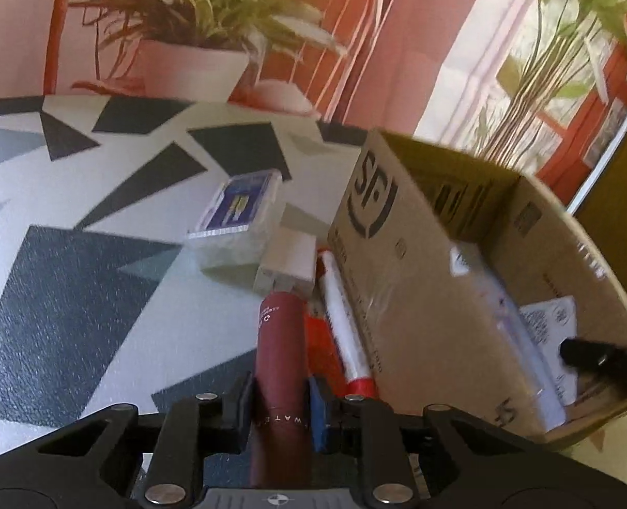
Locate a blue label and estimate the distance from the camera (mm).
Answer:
[238,213], 231 mm

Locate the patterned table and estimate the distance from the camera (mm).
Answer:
(54, 275), 197 mm

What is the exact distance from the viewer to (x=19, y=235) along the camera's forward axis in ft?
0.685

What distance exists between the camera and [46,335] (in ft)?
0.553

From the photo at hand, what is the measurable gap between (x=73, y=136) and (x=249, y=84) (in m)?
0.224

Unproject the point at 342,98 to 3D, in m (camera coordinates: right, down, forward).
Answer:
(0.042, -0.207, 0.486)

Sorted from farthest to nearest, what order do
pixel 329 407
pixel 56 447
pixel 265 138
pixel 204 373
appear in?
pixel 265 138 > pixel 204 373 > pixel 329 407 > pixel 56 447

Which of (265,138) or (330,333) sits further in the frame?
(265,138)

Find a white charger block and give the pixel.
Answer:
[289, 265]

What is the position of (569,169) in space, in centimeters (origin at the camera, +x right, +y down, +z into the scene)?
(47.1, -16.4, 58.2)

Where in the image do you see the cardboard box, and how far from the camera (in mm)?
[421, 291], 178 mm

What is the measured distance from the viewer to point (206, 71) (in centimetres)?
42.4

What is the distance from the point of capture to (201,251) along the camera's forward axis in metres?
0.227

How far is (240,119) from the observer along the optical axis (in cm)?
42.9

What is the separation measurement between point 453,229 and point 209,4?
1.170 feet

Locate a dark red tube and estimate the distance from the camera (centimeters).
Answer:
(281, 348), 14.8 centimeters

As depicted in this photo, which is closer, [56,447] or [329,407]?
[56,447]

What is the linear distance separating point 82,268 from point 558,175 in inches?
28.70

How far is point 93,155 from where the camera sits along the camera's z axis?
299 millimetres

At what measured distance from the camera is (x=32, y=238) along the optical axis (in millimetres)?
211

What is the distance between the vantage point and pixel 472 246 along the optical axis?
314 mm
